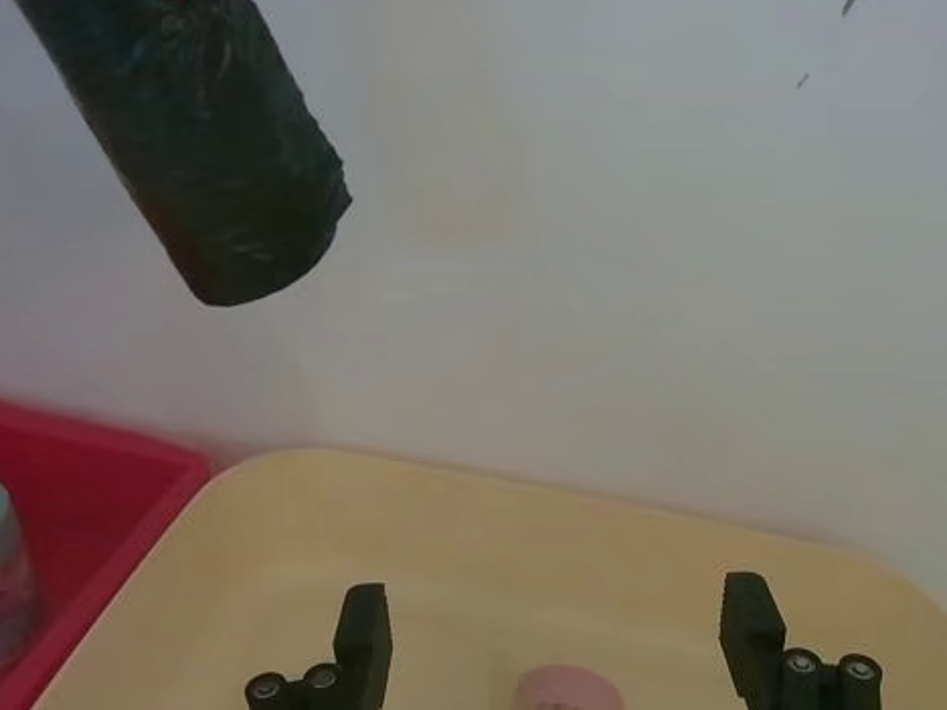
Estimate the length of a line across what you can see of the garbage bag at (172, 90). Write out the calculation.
Actual span ≈ 4.2 cm
Endpoints: (98, 136), (269, 32)
Apparent span = sqrt((269 - 98)^2 + (136 - 32)^2) = 200 px
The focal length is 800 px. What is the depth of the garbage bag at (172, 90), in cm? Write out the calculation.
Depth = focal length * actual span / apparent span = 800 * 4.2 / 200 = 16.8 cm
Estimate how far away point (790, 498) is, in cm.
36.1
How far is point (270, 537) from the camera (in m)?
0.396
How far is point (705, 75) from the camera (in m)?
0.281
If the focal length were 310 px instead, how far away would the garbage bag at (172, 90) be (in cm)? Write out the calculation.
Depth = focal length * actual span / apparent span = 310 * 4.2 / 200 = 6.5 cm
